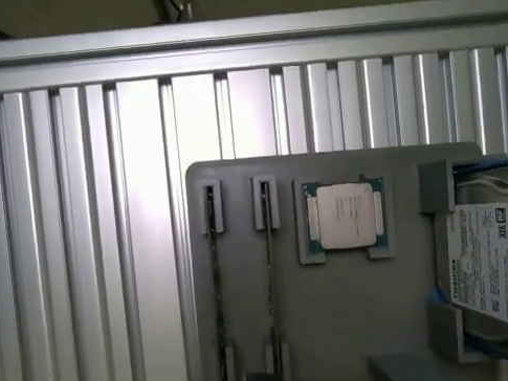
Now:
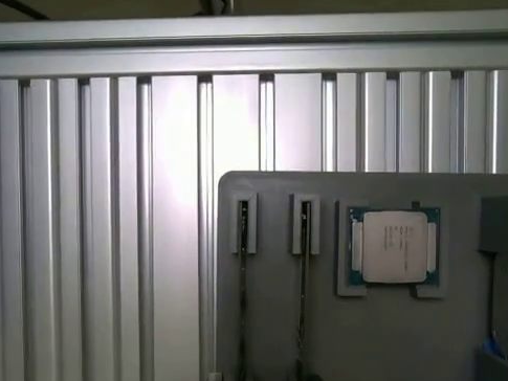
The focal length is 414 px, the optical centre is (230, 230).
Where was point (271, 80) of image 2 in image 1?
[225, 77]
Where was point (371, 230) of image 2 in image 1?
[324, 203]
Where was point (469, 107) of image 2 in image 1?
[401, 88]
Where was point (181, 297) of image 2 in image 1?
[161, 281]
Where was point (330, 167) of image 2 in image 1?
[285, 151]
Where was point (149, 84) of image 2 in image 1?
[114, 90]
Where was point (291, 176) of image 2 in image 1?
[250, 161]
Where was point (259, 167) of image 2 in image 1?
[221, 157]
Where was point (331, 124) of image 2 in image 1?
[281, 112]
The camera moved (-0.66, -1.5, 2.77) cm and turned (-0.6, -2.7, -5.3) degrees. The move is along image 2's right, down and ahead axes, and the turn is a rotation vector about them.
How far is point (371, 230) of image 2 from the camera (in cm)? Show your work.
Match in image 1: (324, 203)
Lens distortion: small
Corrected for the turn = (324, 203) rotated by (0.6, 2.7, 5.3) degrees = (347, 208)
Parallax in x = 347 − 371 = -24 px
Pixels from centre = 347 − 230 = 117 px
Depth = (focal length × move right − pixels from centre × move ahead) ÷ parallax = (414 × (-0.66) − 117 × 2.77) ÷ (-24) = (-273.24 − 324.09) ÷ (-24) = -597.33 ÷ (-24) = 24.9 cm
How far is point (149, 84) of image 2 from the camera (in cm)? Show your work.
Match in image 1: (114, 90)
Lens distortion: small
Corrected for the turn = (114, 90) rotated by (0.6, 2.7, 5.3) degrees = (148, 78)
Parallax in y = 78 − 84 = -6 px, too small to triangulate
Estimated depth ≈ 27.0 cm
